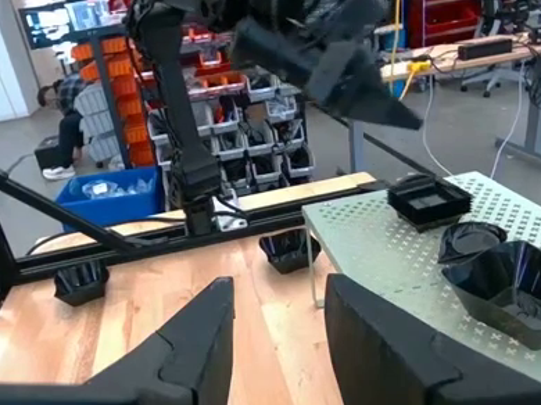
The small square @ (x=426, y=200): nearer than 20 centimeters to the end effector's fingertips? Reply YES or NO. NO
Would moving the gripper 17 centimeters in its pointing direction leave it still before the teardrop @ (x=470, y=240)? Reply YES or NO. YES
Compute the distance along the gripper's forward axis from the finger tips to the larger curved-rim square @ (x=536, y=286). Close to 21.0 centimeters.
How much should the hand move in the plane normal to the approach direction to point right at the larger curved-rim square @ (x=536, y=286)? It's 22.7 centimeters to the right and 11.8 centimeters down.
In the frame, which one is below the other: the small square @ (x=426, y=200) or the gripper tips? In the frame, the gripper tips are below the small square @ (x=426, y=200).
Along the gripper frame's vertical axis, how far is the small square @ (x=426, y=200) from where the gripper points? For the arm to point straight at the small square @ (x=426, y=200), its up/down shift in the gripper's frame is 9.1 centimeters down.
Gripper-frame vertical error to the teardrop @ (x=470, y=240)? For the arm to point straight at the teardrop @ (x=470, y=240), its up/down shift in the gripper frame is 10.5 centimeters down.
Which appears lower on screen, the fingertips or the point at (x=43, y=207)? In the picture, the fingertips appear lower than the point at (x=43, y=207).
